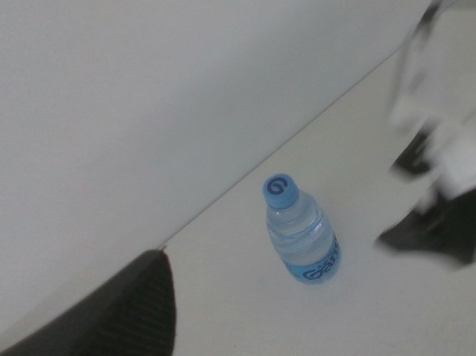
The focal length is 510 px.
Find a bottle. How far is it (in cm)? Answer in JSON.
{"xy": [303, 230], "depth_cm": 51.6}
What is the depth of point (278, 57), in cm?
65.1
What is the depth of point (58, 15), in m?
0.447
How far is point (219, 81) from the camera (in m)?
0.606
